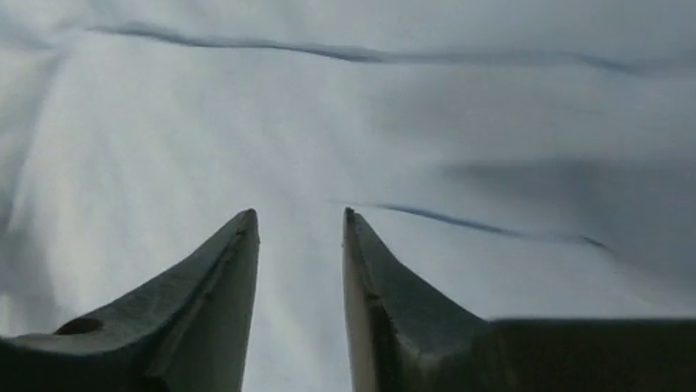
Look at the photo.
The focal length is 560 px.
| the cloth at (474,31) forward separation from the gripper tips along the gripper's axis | 0.046 m. |
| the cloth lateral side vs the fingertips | Right. |
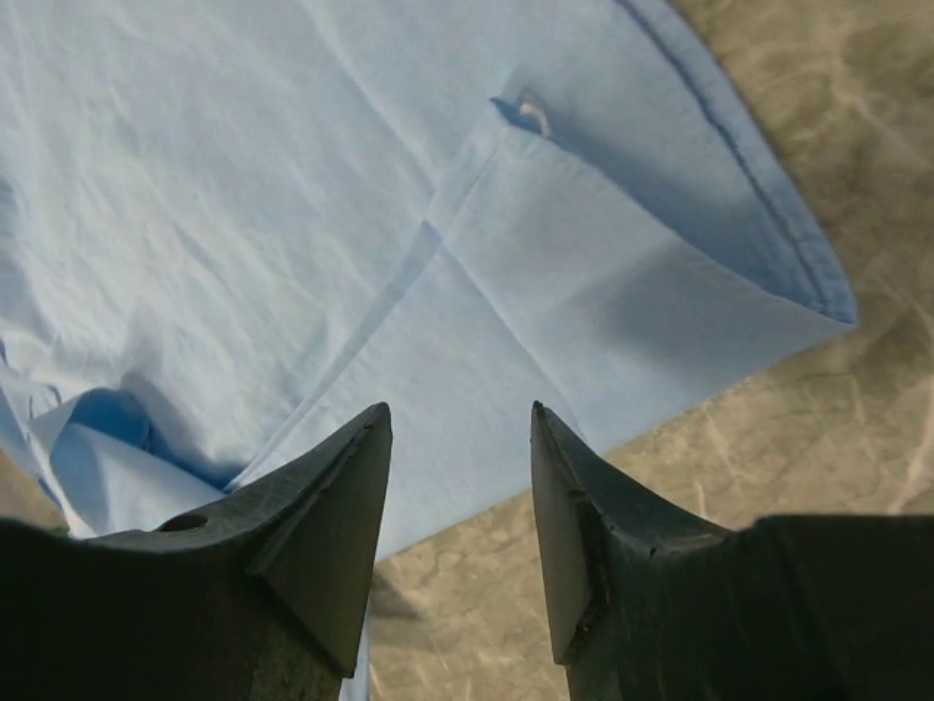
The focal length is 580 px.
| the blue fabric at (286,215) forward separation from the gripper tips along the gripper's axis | 0.104 m. |
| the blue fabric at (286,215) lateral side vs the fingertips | Left. |
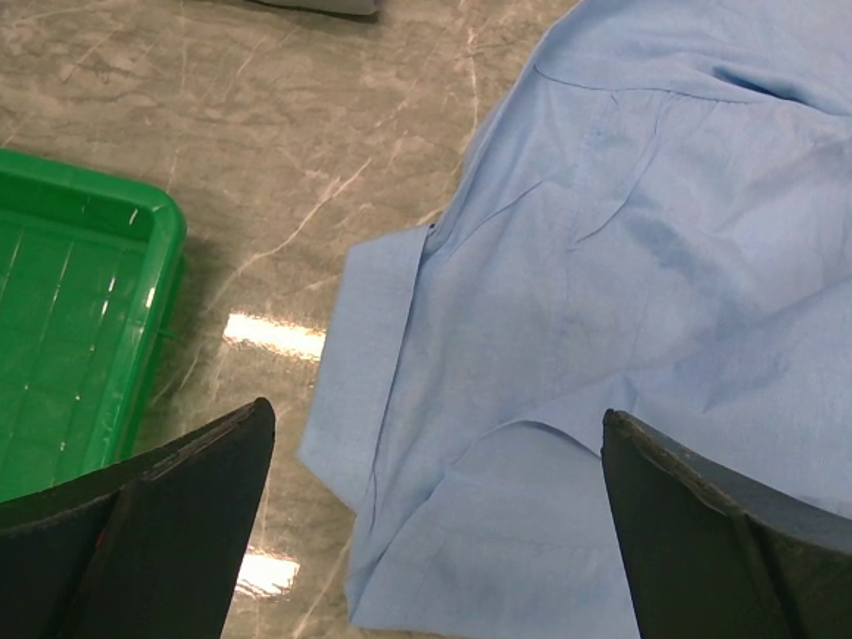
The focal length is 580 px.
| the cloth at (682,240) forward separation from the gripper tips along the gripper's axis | 0.211 m. |
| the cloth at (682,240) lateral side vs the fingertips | Right. |
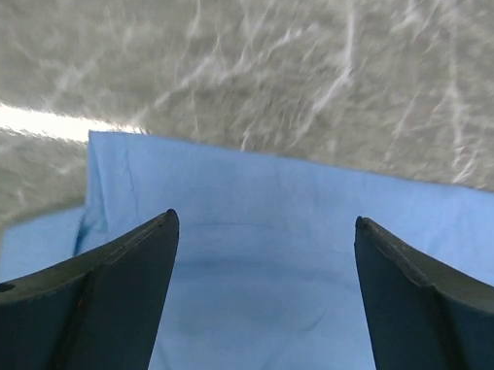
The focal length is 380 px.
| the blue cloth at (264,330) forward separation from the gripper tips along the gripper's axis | 0.013 m. |
